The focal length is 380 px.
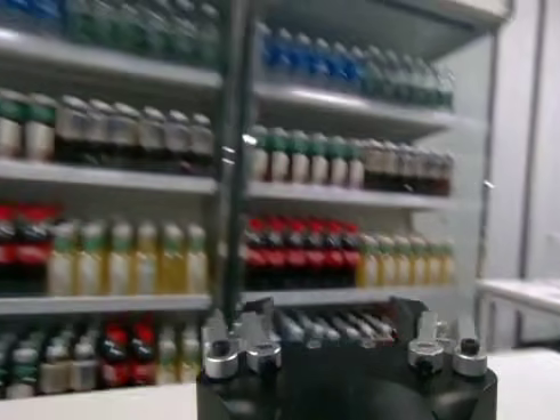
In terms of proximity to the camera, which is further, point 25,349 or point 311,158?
point 311,158

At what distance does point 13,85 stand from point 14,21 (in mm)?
236

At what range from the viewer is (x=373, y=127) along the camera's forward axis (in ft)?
5.165

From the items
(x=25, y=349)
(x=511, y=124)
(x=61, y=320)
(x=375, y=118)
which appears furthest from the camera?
(x=511, y=124)

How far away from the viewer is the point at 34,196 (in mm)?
1332

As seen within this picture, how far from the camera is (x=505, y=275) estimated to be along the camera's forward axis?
2287 mm

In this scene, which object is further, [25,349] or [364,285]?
[364,285]

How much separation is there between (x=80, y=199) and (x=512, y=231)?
2407mm

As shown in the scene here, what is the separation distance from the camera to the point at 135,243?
3.852ft

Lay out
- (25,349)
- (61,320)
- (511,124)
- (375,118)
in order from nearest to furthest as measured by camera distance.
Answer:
(25,349) → (61,320) → (375,118) → (511,124)

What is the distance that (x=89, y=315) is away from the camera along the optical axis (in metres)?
1.312

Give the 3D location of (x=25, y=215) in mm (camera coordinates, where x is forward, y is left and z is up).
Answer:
(1094, 700, -15)

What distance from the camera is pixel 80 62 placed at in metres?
1.121

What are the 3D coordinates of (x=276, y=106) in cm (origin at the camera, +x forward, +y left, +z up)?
(138.2, 1.0, 37.7)

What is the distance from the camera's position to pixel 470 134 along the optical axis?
1518mm

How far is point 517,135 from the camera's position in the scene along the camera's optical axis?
7.615 ft

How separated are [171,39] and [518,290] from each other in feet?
4.594

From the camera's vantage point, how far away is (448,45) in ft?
5.206

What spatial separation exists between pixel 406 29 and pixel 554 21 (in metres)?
1.775

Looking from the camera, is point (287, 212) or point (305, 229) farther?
point (287, 212)

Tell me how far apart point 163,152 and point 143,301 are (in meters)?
0.456

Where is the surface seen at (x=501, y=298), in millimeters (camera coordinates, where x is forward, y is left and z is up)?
(1215, -760, -304)

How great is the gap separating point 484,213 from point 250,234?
90.7 cm
